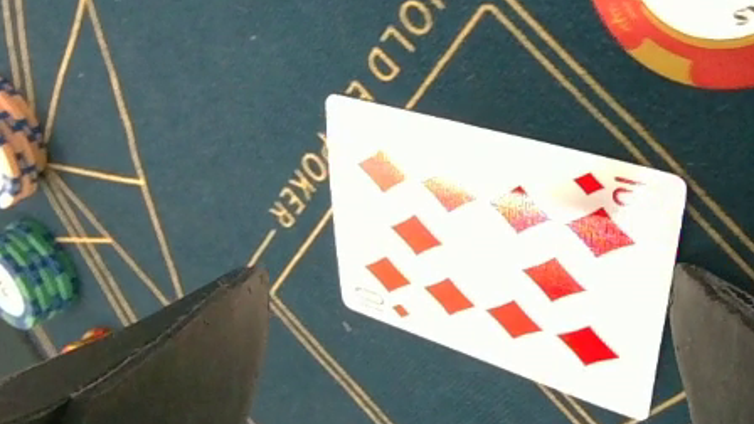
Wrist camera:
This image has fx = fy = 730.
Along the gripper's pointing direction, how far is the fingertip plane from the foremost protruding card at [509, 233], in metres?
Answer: approximately 0.024 metres
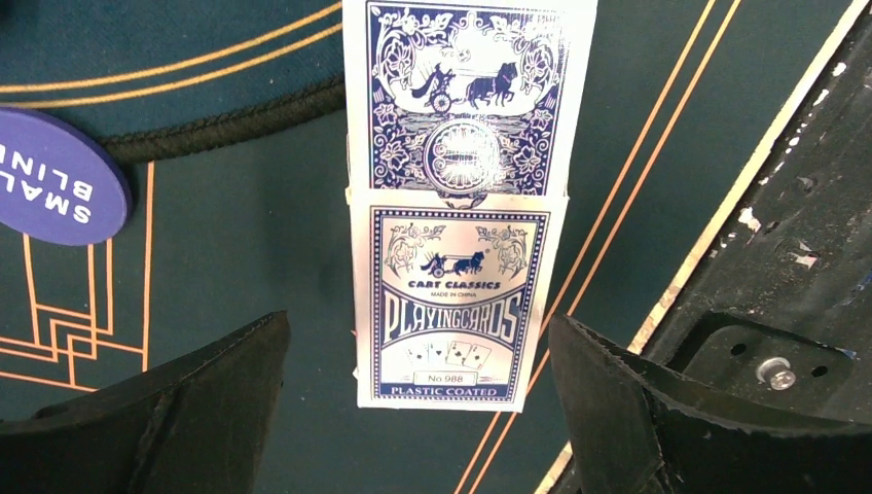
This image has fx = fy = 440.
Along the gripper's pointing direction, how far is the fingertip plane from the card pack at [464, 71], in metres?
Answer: approximately 0.031 metres
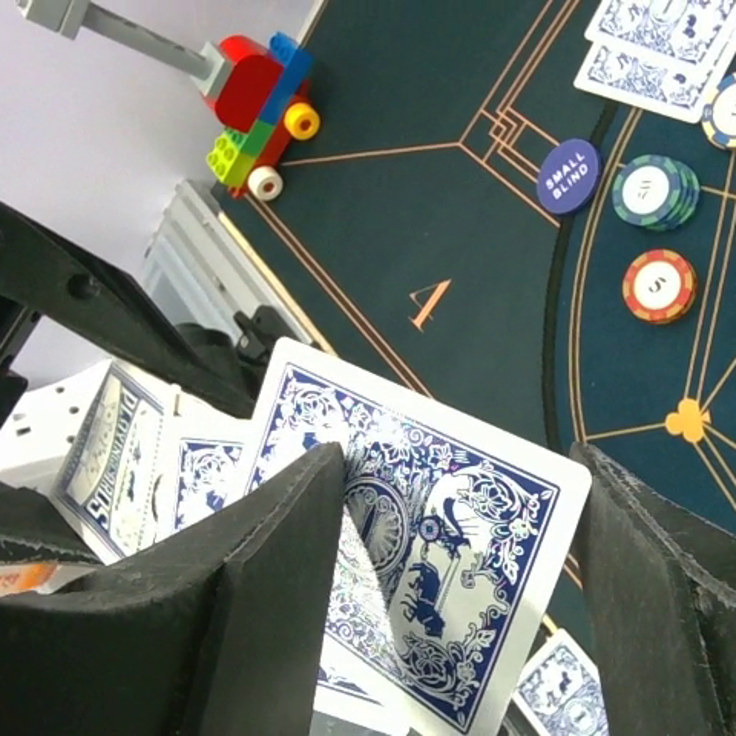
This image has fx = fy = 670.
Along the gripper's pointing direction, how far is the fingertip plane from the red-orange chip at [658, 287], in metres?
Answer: approximately 0.209 metres
